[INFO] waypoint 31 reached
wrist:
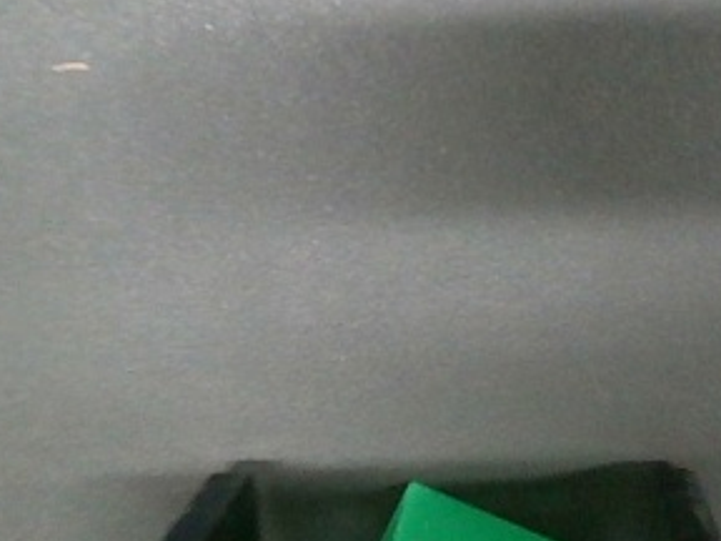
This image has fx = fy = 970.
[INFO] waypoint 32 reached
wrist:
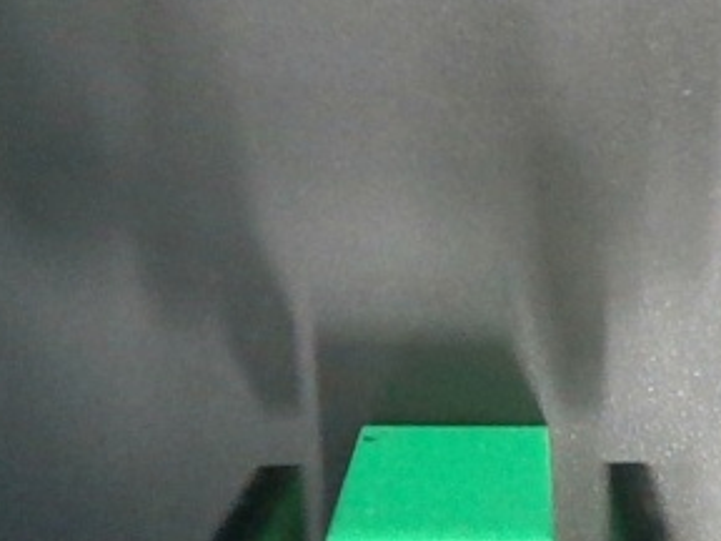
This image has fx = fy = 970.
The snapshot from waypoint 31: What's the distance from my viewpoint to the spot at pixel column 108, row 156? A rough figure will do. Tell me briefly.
About 151 mm.
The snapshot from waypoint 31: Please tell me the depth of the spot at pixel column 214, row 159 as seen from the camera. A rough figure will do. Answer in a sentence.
The camera is 148 mm from the spot at pixel column 214, row 159.
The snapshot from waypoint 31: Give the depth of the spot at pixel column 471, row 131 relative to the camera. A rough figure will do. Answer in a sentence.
That's 139 mm.
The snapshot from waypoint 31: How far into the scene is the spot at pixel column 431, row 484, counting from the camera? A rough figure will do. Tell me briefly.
158 mm or so.
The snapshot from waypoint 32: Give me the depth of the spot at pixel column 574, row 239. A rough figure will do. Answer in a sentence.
It's about 164 mm away.
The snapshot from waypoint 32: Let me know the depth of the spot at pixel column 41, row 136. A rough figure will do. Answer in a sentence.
It's 174 mm away.
